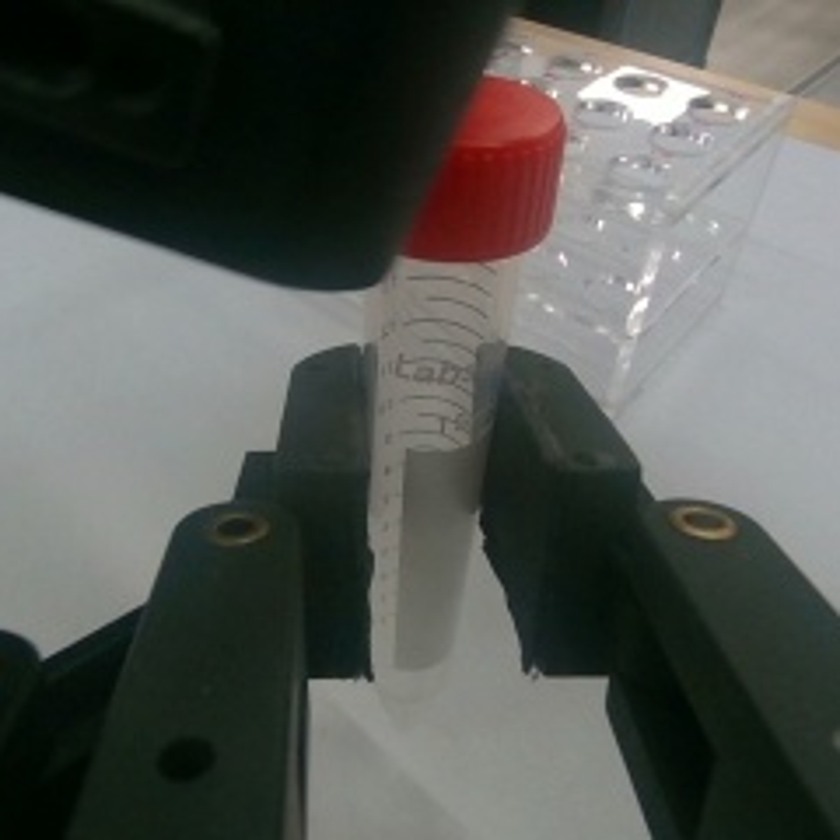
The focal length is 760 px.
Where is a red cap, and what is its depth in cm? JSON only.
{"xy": [491, 201], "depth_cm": 6.8}
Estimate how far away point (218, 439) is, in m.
0.226
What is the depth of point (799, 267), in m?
0.284
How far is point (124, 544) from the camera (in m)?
0.200
